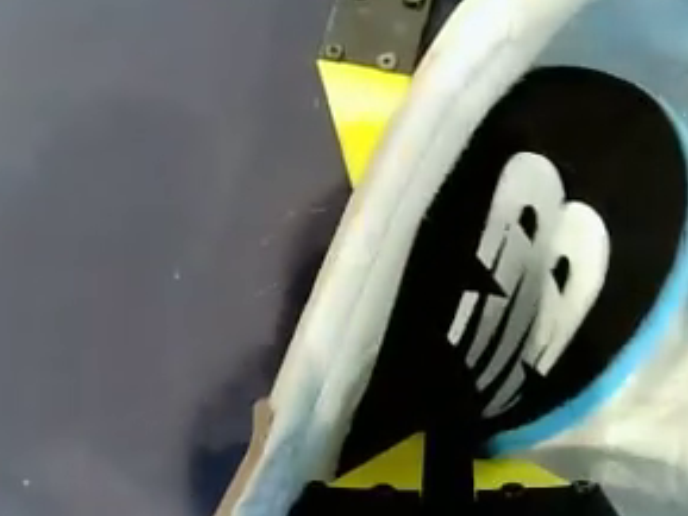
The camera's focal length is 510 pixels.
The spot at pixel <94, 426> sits 0.158 m from the camera.
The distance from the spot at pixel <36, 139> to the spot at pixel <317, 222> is 0.127 m.
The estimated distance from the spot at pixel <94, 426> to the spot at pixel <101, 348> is 0.029 m.
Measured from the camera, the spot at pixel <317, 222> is 0.160 m away.
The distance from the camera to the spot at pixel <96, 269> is 0.165 m.
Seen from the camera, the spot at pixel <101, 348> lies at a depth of 0.161 m.
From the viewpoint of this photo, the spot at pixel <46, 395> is 0.161 m away.
